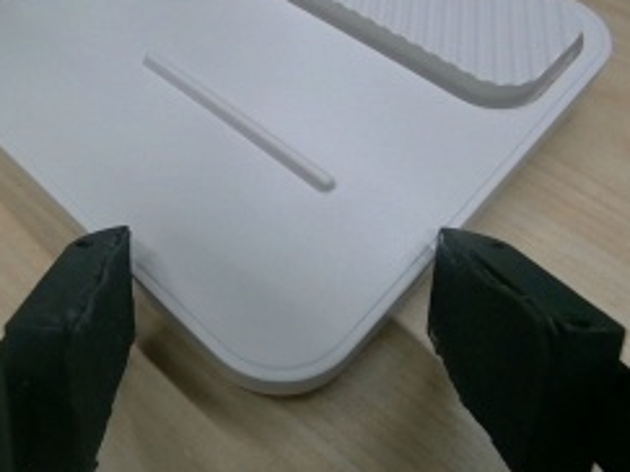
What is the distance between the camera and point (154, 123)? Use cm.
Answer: 11.4 cm
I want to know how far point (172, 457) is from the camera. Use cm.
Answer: 9.7 cm
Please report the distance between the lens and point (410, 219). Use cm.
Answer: 10.3 cm
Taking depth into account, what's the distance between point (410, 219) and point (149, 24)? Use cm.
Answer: 8.4 cm
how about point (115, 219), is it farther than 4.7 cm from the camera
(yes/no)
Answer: Yes
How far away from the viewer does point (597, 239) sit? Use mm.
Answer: 132 mm
